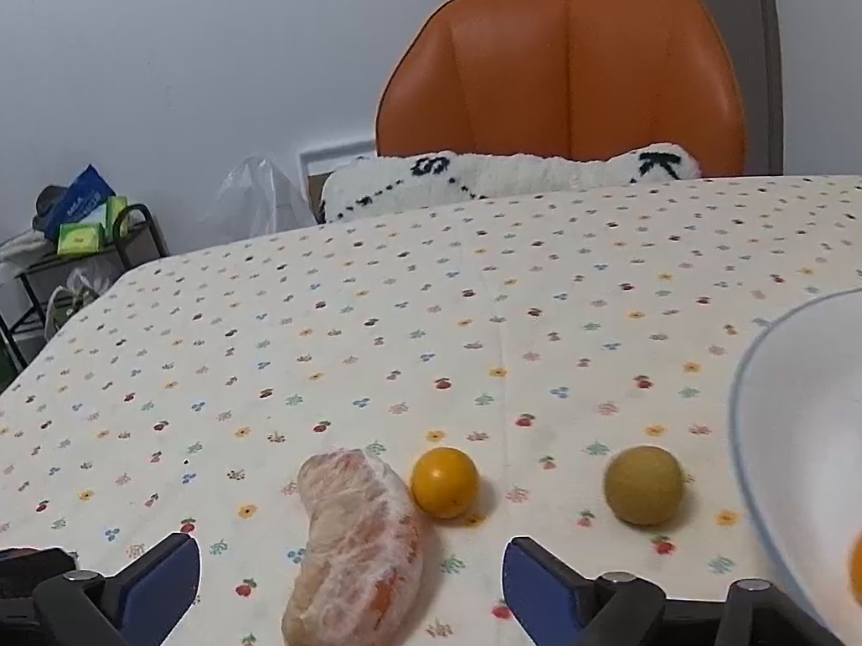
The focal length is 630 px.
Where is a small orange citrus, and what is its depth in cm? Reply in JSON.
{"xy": [445, 481], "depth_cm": 20.6}
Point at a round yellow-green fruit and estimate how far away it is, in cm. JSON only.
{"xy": [643, 485], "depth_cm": 18.0}
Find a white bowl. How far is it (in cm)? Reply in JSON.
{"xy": [784, 379], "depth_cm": 18.1}
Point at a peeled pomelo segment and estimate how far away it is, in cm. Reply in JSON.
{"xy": [354, 569], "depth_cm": 18.3}
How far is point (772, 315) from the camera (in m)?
0.257
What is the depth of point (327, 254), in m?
0.437
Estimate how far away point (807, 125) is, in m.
1.165
